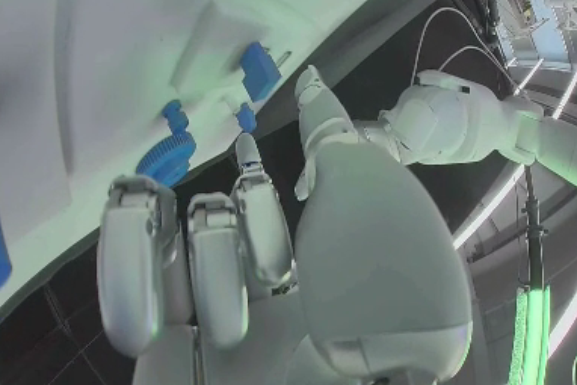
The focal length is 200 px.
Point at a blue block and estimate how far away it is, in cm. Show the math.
Position in the image: (260, 73)
Endpoints: (243, 79), (273, 62)
Size in the image = √((273 − 243)² + (79 − 62)²) = 34 px
Real size ≈ 2.3 cm
Depth = focal length × real size ÷ size in the image = 200 × 2.3 ÷ 34 = 13.5 cm
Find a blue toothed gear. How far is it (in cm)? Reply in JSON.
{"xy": [168, 160], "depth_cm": 15.3}
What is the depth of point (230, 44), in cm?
10.9
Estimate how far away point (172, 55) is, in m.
0.09
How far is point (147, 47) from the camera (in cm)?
6.8
